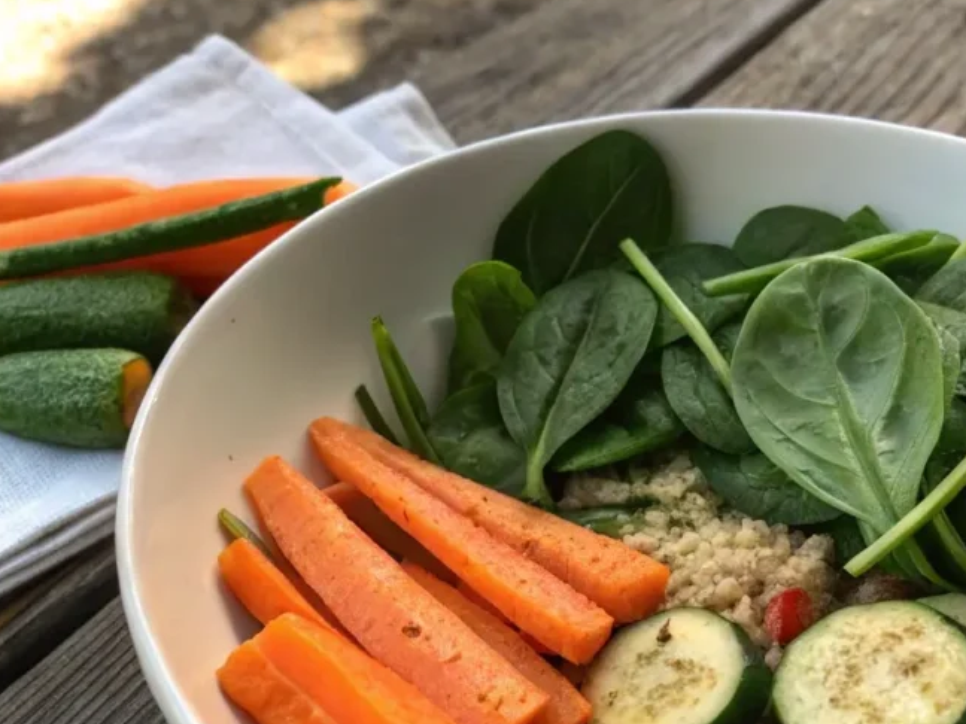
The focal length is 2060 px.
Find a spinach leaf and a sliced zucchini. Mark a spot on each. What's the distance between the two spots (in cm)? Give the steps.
Spinach leaf: pixel (843, 386), depth ≈ 45.2 cm
Sliced zucchini: pixel (890, 699), depth ≈ 39.2 cm
Difference in the image plane ≈ 6.4 cm
Depth difference = 45.2 − 39.2 = 6.0 cm
Straight-line distance = √(difference in the image plane² + depth difference²) = √(6.4² + 6.0²) = 8.8 cm
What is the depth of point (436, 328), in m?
0.504
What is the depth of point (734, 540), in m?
0.454
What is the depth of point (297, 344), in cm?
47.4
